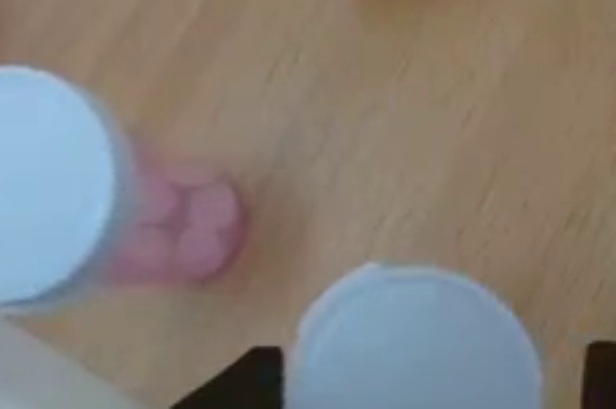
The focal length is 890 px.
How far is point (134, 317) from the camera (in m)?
0.152
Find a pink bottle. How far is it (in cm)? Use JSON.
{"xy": [44, 211], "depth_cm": 9.3}
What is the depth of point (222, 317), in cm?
15.1
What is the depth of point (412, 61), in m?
0.151
